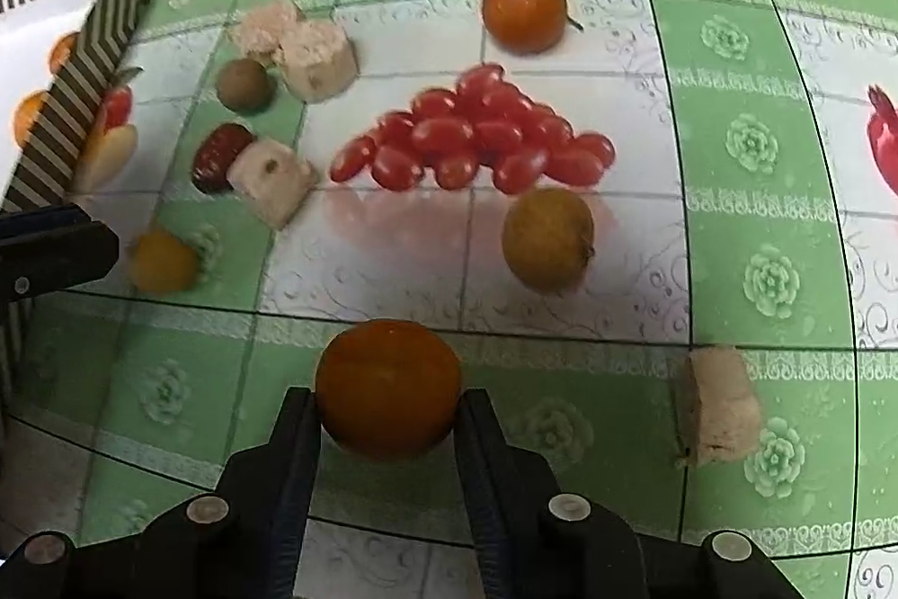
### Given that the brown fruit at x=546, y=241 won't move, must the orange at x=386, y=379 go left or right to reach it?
right

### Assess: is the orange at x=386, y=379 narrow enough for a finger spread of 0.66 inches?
no

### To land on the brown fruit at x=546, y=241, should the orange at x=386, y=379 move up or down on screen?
up

